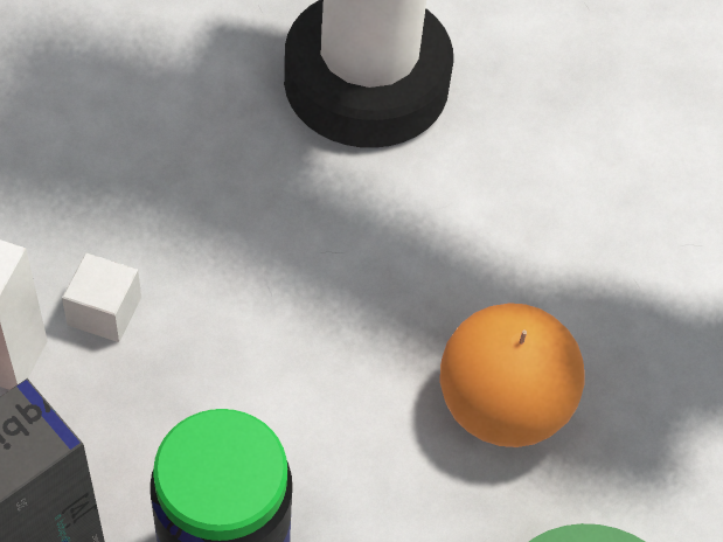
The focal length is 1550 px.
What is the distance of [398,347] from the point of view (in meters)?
0.85

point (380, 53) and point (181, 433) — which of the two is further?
point (380, 53)

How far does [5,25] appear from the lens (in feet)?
3.15

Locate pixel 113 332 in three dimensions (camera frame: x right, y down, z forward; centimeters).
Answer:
(-13.4, 3.3, 83.7)

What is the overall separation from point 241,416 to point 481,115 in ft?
1.04

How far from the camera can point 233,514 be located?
2.222 feet

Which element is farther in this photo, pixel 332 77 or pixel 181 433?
pixel 332 77

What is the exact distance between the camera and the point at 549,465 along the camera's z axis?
32.36 inches

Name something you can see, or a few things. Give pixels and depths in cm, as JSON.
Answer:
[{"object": "block", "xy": [102, 297], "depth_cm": 82.5}, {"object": "jar", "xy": [222, 495], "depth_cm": 68.2}]

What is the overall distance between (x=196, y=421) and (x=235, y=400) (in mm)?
132

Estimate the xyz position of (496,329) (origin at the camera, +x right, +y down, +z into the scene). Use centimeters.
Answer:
(6.9, 3.0, 78.6)

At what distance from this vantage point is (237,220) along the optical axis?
894 mm

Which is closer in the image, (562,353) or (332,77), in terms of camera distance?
(562,353)

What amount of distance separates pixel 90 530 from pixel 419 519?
0.648 ft

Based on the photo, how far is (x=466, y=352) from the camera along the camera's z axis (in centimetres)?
78.7

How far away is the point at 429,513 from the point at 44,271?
10.06 inches

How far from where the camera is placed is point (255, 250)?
0.88 meters

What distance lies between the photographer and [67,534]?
0.66m
